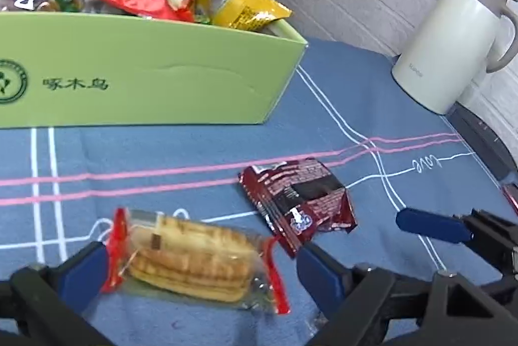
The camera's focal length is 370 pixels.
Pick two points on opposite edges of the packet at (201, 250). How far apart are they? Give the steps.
Physical span ≈ 4.3 cm
Opposite edges: (195, 299), (205, 224)
Span in the image = √((205 − 195)² + (299 − 224)²) = 76 px
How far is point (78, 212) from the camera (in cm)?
21.7
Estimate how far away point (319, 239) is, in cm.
27.0
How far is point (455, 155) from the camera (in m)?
0.486
